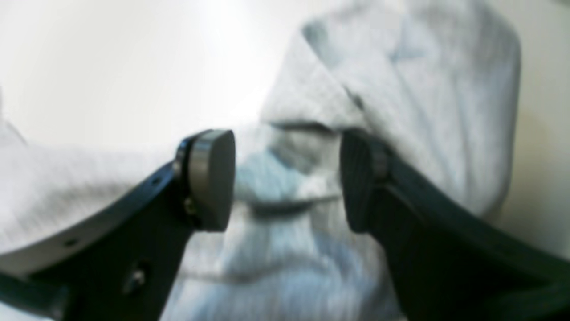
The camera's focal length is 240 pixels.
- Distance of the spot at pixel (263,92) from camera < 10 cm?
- No.
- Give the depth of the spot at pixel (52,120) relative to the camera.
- 19.3 cm.
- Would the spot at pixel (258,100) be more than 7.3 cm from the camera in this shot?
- Yes.
